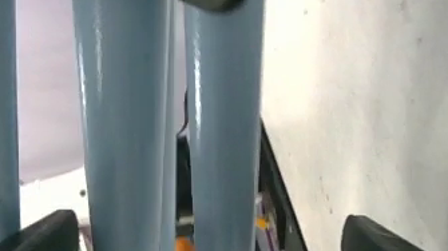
fingertips → the tripod leg at (x=224, y=40) (millimeters)	71
